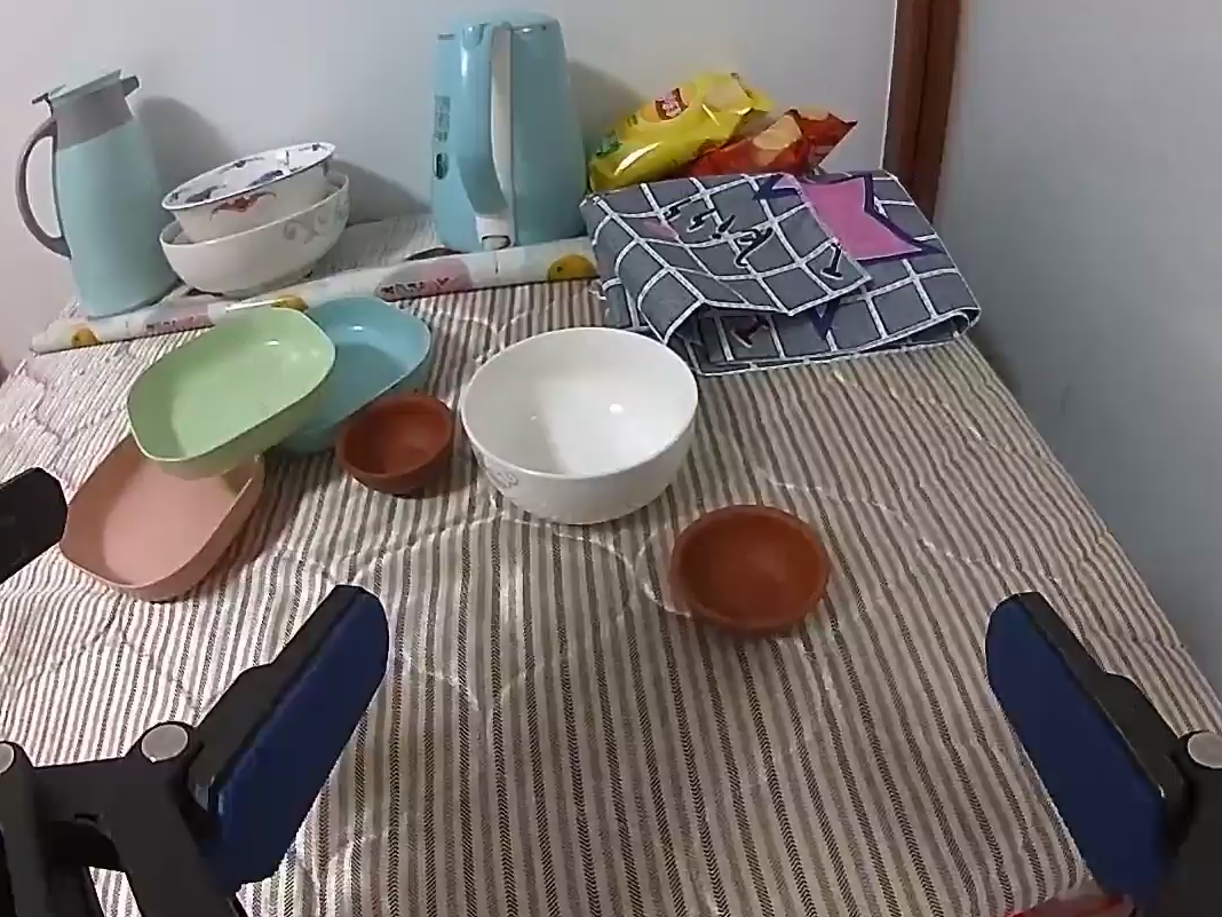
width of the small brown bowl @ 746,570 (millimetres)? 71
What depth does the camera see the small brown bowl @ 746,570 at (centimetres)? 33.0
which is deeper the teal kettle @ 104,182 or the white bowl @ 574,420 teal kettle
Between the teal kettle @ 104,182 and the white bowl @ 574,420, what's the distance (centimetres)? 54.1
